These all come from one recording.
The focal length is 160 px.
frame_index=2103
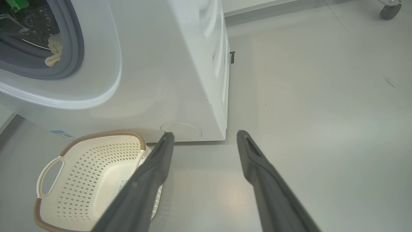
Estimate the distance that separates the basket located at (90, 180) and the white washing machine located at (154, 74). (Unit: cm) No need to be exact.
42 cm
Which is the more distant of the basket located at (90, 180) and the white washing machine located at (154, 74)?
the basket
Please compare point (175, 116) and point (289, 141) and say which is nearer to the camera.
point (175, 116)
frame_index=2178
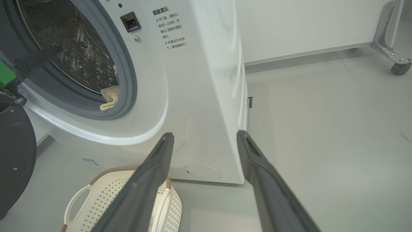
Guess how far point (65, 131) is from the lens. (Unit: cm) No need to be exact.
39 cm
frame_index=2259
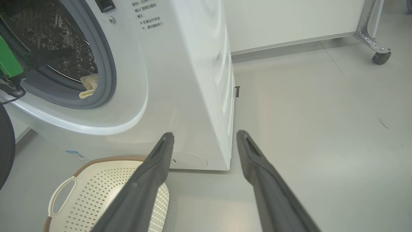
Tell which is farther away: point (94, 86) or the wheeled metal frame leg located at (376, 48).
the wheeled metal frame leg located at (376, 48)
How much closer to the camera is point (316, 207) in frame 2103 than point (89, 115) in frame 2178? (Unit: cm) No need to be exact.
8 cm
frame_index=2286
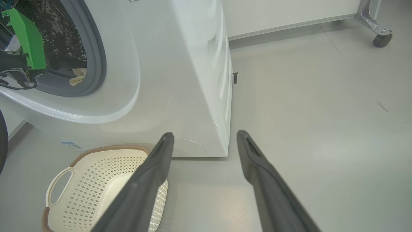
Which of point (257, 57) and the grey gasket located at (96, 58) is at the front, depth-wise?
the grey gasket located at (96, 58)
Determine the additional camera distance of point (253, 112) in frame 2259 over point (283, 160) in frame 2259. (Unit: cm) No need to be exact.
15 cm
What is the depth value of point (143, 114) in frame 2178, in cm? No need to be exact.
32 cm
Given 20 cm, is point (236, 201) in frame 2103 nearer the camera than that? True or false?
false
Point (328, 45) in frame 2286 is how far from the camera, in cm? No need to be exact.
62 cm
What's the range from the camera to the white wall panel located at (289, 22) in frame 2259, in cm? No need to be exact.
61 cm
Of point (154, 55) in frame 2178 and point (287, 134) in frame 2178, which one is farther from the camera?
point (287, 134) in frame 2178
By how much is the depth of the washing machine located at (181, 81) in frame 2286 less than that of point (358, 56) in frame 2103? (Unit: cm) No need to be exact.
21 cm
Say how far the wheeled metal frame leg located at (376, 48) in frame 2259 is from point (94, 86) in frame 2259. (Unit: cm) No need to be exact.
91 cm
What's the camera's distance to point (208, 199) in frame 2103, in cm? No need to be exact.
35 cm
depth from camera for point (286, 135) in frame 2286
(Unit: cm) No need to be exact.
44 cm
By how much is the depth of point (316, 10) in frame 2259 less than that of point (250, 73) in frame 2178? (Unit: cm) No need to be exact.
24 cm
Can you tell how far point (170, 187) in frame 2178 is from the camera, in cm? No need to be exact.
36 cm
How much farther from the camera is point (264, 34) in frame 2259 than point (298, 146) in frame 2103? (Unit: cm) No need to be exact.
29 cm
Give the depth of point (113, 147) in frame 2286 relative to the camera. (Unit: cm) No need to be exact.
41 cm
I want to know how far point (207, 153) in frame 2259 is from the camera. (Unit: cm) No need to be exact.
36 cm
